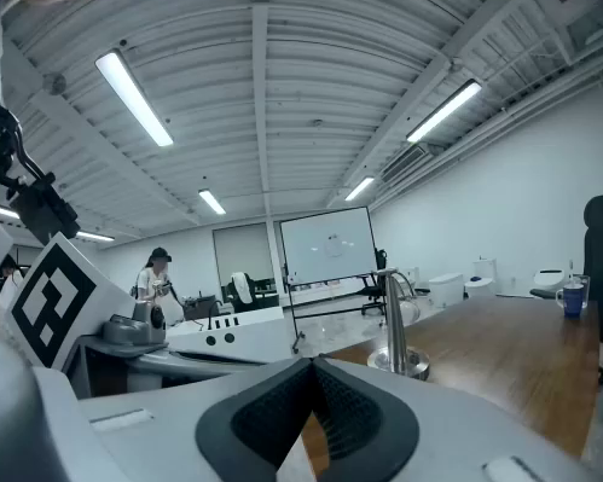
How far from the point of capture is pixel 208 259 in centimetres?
429.7

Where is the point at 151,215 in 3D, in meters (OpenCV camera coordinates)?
(-3.425, -0.665, 3.606)

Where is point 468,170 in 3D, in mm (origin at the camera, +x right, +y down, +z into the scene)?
(2641, -1225, 2245)

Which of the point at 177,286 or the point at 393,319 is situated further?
the point at 177,286

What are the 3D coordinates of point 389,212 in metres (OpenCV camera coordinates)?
(2.242, -0.783, 4.395)

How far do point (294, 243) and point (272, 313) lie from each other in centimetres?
89.1

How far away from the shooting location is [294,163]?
3.007 m

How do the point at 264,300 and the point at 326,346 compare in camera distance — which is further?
the point at 264,300

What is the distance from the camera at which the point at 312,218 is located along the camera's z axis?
2.284 metres

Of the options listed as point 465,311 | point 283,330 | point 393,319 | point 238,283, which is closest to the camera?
point 393,319

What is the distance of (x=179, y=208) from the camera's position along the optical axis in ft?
11.093

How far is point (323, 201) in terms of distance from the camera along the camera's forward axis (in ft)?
14.958

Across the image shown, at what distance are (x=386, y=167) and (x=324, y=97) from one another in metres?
1.979

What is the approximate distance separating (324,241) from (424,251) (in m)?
2.546

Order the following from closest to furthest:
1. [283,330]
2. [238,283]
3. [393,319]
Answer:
[393,319], [283,330], [238,283]

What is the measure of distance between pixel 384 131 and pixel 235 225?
373.0 centimetres

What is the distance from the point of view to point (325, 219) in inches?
89.06

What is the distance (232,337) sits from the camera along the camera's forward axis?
155.0 cm

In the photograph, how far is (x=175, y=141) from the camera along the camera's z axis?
192.7 centimetres

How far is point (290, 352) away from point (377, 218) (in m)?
4.281

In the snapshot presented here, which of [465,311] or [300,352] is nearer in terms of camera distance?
[465,311]

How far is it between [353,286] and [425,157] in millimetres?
3327

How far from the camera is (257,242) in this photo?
4.422 m
